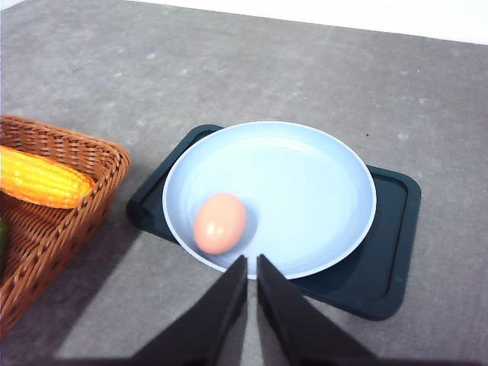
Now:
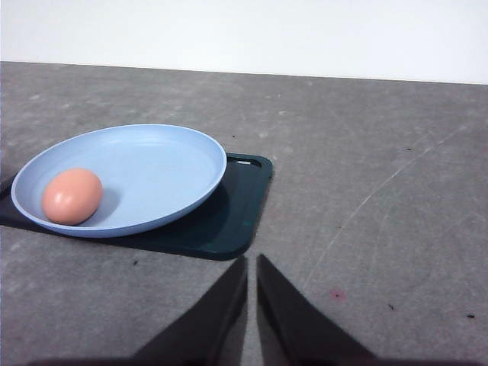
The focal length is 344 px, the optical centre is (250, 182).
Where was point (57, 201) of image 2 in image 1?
[209, 233]
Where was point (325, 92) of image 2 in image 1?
[476, 70]
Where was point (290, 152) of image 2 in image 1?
[437, 167]
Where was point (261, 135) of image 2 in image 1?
[400, 136]
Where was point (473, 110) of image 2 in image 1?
out of view
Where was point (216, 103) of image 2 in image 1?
[342, 79]
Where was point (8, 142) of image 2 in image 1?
[137, 121]
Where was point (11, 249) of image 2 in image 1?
[164, 266]
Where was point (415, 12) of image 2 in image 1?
out of view
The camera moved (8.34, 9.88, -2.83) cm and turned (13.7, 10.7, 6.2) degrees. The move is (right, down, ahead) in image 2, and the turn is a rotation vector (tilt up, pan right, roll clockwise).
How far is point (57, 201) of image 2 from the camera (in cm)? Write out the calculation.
Same point in image 1: (209, 233)
Lens distortion: small
Corrected for the turn = (209, 233) rotated by (-13.7, -10.7, -6.2) degrees = (147, 335)
Parallax in y = 335 − 201 = 134 px
Pixels from centre = 335 − 182 = 153 px
Depth = (focal length × move down − pixels from centre × move ahead) ÷ parallax = (344 × 9.88 − 153 × (-2.83)) ÷ 134 = (3398.72 − (-432.99)) ÷ 134 = 3831.71 ÷ 134 = 28.6 cm
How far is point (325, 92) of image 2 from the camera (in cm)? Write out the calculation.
Same point in image 1: (476, 70)
Lens distortion: small
Corrected for the turn = (476, 70) rotated by (-13.7, -10.7, -6.2) degrees = (378, 145)
Parallax in x = 378 − 325 = 53 px
Pixels from centre = 378 − 250 = 128 px
Depth = (focal length × move right − pixels from centre × move ahead) ÷ parallax = (344 × 8.34 − 128 × (-2.83)) ÷ 53 = (2868.96 − (-362.24)) ÷ 53 = 3231.2 ÷ 53 = 61.0 cm
